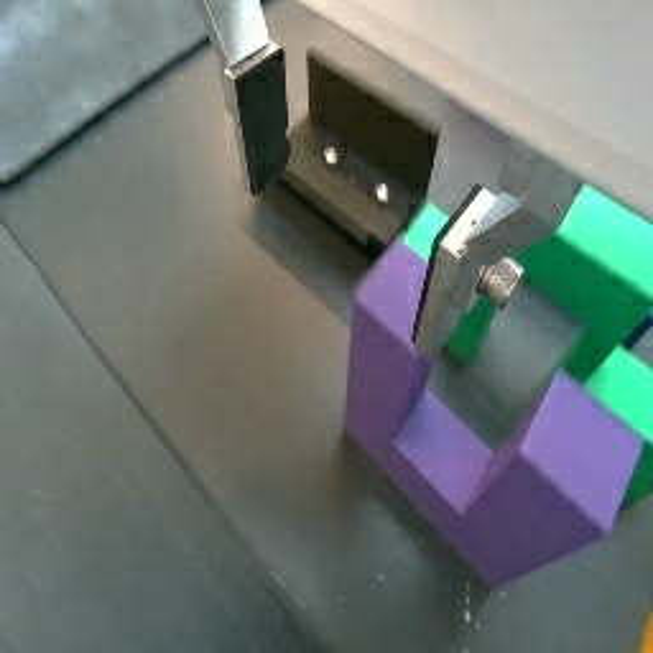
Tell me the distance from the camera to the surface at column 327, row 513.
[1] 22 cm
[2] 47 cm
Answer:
1
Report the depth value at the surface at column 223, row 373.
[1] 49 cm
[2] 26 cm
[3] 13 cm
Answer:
2
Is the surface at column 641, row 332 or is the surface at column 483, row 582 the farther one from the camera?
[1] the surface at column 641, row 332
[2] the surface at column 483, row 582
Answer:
1
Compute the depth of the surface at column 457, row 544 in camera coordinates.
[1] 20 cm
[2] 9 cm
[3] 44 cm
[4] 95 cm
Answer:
1
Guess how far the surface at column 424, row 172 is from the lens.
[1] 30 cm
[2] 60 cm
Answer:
1
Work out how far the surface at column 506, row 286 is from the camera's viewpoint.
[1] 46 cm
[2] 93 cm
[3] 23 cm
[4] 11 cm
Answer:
4
